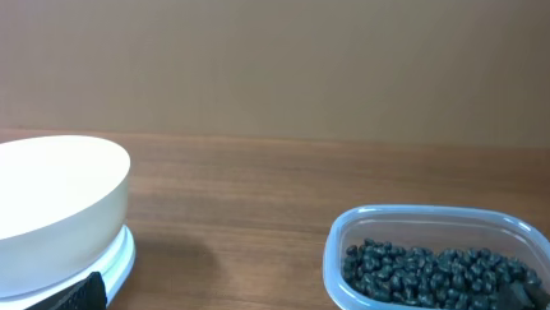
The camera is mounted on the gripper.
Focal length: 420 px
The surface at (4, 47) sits 25.8 inches from the camera.
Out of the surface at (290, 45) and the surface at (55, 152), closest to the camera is the surface at (55, 152).
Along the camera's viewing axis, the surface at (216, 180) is 21.1 inches out.
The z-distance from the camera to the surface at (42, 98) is 27.0 inches.
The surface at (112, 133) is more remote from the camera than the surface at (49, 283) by 15.0 inches.
